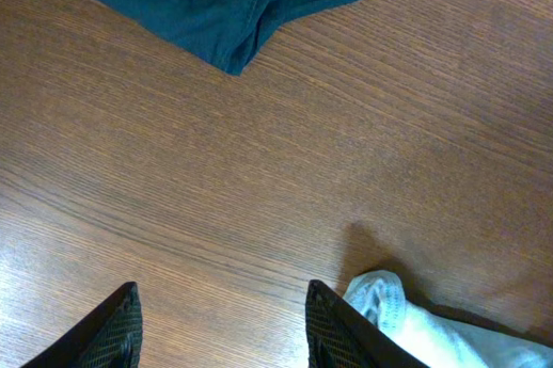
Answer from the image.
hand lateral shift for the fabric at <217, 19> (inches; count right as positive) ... -0.2
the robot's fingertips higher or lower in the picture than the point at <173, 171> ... lower
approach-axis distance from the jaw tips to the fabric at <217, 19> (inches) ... 6.5
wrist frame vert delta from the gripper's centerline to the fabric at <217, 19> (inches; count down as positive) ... -2.6
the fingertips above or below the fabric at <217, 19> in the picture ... below
